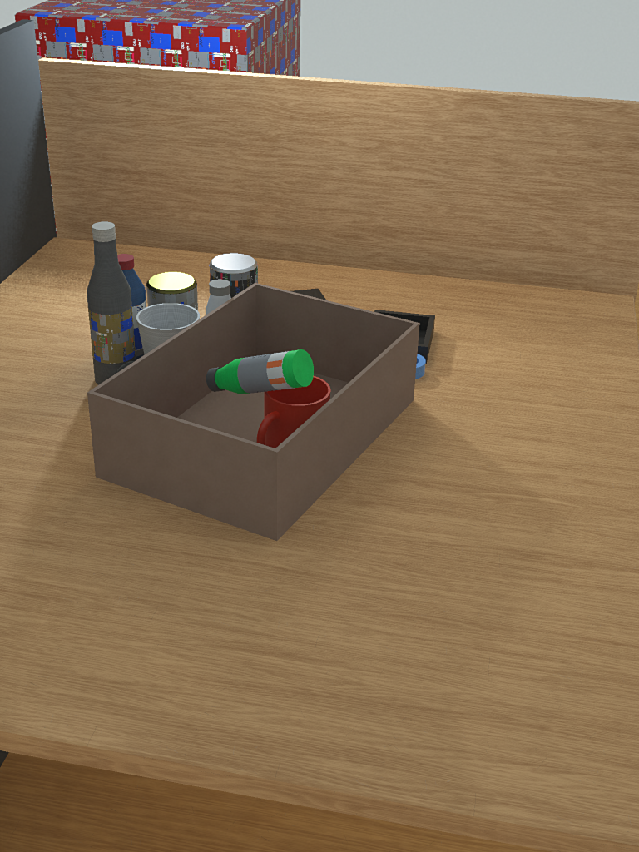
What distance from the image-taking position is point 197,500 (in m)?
1.273

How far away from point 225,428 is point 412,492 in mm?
275

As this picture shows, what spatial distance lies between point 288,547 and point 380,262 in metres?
0.882

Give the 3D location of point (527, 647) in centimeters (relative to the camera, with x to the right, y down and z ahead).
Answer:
(21.1, 22.4, 109.7)

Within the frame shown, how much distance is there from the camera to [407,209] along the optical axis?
1.921 metres

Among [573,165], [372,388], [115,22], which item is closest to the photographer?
[372,388]

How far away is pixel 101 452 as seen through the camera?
4.323ft

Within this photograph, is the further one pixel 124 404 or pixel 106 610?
pixel 124 404

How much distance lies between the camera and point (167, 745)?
975 mm

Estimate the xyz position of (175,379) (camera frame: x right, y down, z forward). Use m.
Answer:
(-0.191, -0.061, 1.437)

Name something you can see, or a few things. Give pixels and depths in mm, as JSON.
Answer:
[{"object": "bottle", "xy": [263, 373], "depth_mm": 1303}]

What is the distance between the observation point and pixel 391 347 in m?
1.402

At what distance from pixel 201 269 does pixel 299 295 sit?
427 millimetres

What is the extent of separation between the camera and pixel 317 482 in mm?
1300

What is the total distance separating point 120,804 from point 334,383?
974 millimetres

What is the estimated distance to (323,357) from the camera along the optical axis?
1.565 m

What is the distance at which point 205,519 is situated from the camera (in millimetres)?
1273

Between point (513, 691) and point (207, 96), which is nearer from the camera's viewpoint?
point (513, 691)
